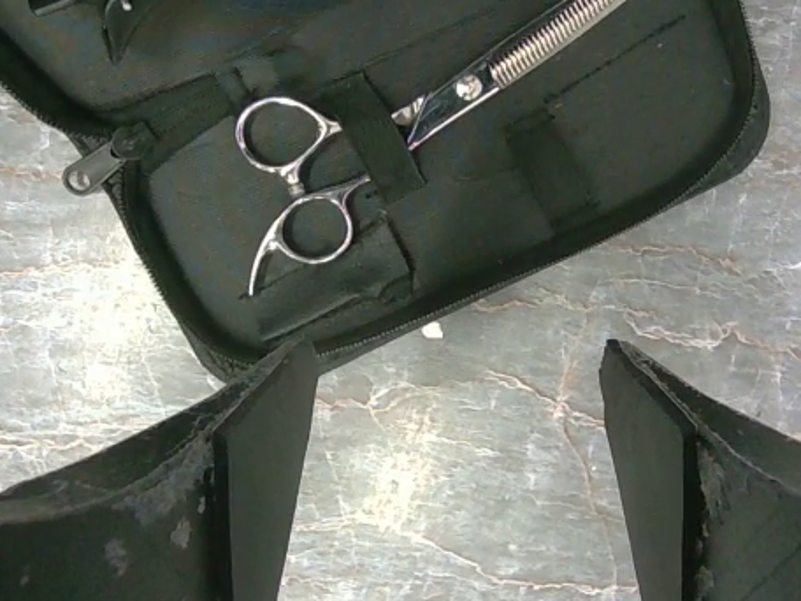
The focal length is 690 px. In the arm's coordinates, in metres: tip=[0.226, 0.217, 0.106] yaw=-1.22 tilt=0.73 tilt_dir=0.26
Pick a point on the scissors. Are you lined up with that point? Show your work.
Scissors: pixel (582, 11)
Going straight down, the gripper lands at: (439, 288)
Error right in the image: about 0.050 m
Error up in the image: about 0.093 m
Image right, in the arm's axes = (cos(yaw), sin(yaw)) = (cos(-1.22), sin(-1.22)) = (0.344, -0.939)
Image up, in the arm's axes = (-sin(yaw), cos(yaw)) = (0.939, 0.344)
Move = error right * image right + error up * image up = 0.050 * (0.344, -0.939) + 0.093 * (0.939, 0.344) = (0.105, -0.015) m
Target = tip + move = (0.226, 0.217) + (0.105, -0.015) = (0.331, 0.202) m
Length of the move = sqrt(0.105^2 + (-0.015)^2) = 0.106 m
Lined up (within 0.02 m)? 0.106 >= 0.02, so no
